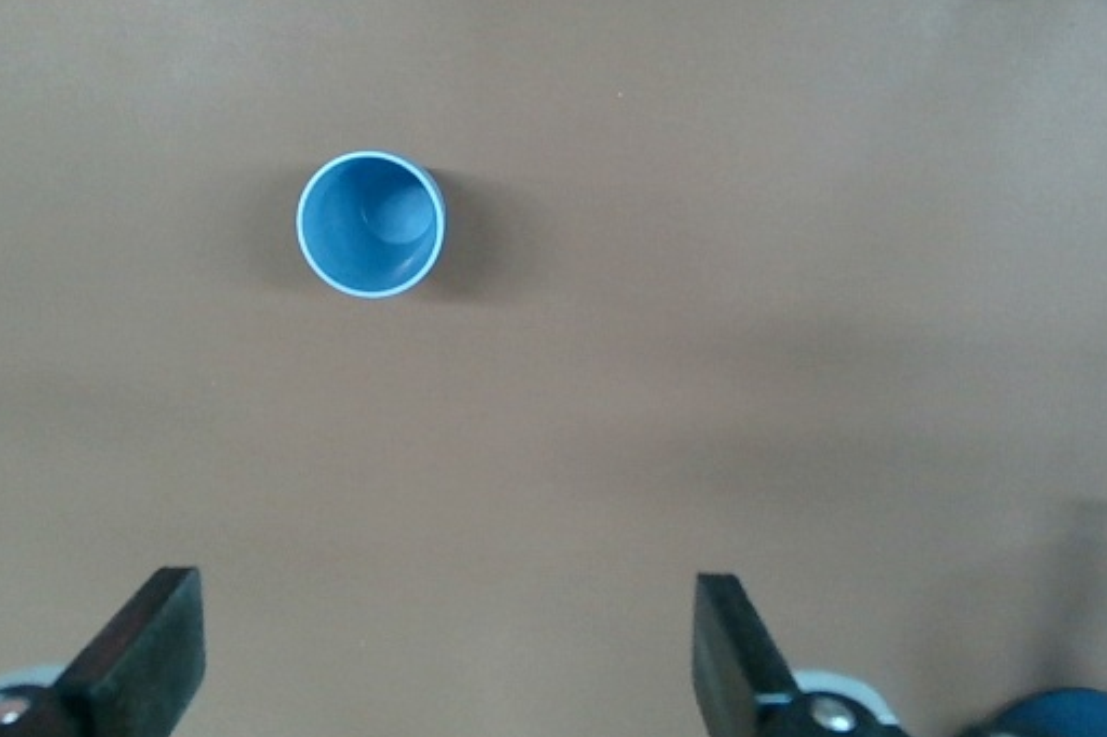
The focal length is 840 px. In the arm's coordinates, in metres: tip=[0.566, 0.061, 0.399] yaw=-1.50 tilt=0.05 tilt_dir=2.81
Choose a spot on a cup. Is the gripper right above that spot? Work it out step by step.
Cup: pixel (372, 215)
Spot straight below the gripper: (500, 282)
Gap right in the image ≈ -0.083 m
Gap up in the image ≈ 0.047 m
Image right, in the arm's axes = (cos(yaw), sin(yaw)) = (cos(-1.50), sin(-1.50)) = (0.071, -0.997)
Image up, in the arm's axes = (-sin(yaw), cos(yaw)) = (0.997, 0.071)
Move = gap right × image right + gap up × image up = -0.083 × (0.071, -0.997) + 0.047 × (0.997, 0.071) = (0.041, 0.086) m
Target = tip + move = (0.566, 0.061) + (0.041, 0.086) = (0.607, 0.147) m
Distance to move = √(0.041² + 0.086²) = 0.095 m
Lined up (within 0.02 m)? 0.095 ≥ 0.02, so no
